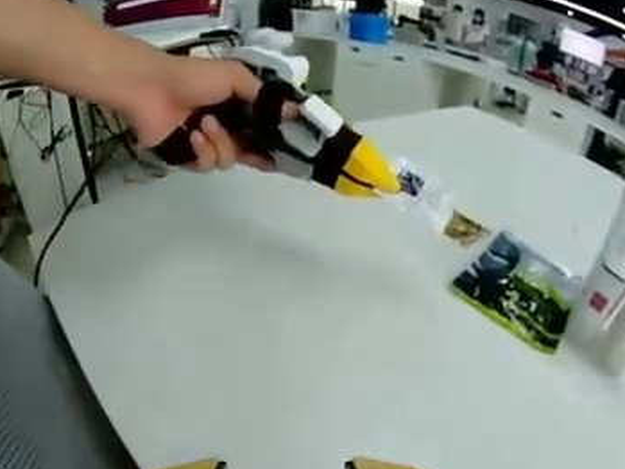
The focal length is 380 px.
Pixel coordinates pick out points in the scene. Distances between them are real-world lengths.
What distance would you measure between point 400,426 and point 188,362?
0.488 ft

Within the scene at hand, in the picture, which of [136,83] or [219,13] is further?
[219,13]

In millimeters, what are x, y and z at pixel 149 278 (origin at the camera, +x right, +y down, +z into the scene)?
(-142, 35, 309)

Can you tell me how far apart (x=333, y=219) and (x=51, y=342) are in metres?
0.301

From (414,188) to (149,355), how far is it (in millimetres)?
238

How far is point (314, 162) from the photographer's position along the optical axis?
29.1 centimetres

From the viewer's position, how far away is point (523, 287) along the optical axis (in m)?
0.336

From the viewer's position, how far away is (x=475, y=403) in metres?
0.228

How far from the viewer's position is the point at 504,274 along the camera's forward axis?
35.0 centimetres

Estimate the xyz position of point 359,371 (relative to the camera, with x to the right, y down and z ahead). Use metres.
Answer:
(0.033, 0.093, 0.247)

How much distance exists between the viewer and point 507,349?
0.890ft

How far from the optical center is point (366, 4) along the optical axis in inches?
136.82

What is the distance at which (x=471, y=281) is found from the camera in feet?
1.101

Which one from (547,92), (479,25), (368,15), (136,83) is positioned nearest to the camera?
(136,83)

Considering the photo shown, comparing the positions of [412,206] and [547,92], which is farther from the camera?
[547,92]

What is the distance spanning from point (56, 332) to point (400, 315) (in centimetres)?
28.9

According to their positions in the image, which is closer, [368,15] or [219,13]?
[219,13]

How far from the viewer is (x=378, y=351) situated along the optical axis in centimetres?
26.3

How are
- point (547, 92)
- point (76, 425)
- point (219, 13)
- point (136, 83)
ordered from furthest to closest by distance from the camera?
point (547, 92) > point (219, 13) > point (136, 83) > point (76, 425)

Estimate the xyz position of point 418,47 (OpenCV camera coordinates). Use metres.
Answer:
(0.976, -1.748, 3.100)

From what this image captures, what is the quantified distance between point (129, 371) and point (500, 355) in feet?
0.925

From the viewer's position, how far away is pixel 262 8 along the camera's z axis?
3.240m

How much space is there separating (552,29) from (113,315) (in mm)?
5892
